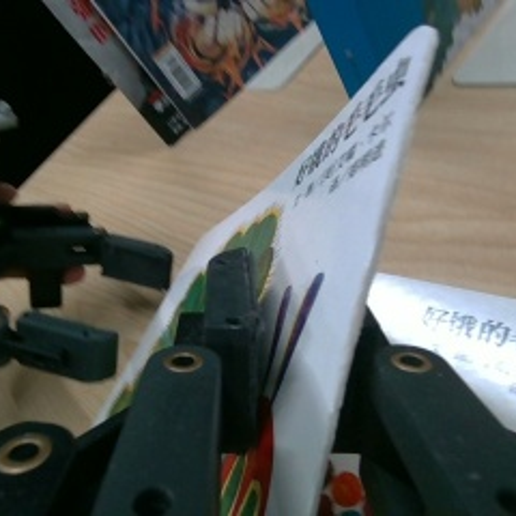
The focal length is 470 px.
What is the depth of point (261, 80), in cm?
37.6
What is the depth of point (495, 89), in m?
0.233
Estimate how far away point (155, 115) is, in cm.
37.4
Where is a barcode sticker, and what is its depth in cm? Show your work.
Location: (166, 59)
Edge pixels: (162, 51), (194, 94)
Size in pixels = √((194 - 162)² + (94 - 51)²) = 54 px
Physical size ≈ 4.0 cm
Depth = focal length × physical size / size in pixels = 470 × 4.0 / 54 = 34.8 cm
